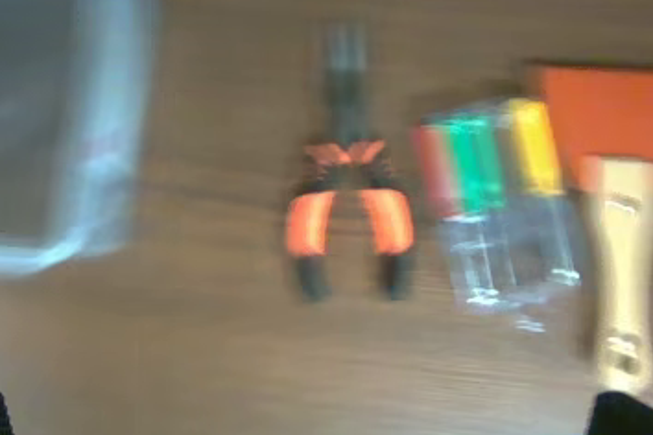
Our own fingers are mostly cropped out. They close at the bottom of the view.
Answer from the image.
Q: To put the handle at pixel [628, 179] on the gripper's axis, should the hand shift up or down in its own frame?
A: down
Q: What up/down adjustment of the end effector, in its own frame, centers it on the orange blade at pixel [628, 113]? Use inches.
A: down by 1.0 inches
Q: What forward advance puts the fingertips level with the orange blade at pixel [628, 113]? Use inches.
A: 10.5 inches
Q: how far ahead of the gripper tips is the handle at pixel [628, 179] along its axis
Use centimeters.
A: 24.3 centimeters
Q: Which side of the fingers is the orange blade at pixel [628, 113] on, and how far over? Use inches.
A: right by 7.5 inches
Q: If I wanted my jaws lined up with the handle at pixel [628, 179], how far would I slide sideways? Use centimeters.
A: right by 18.6 centimeters
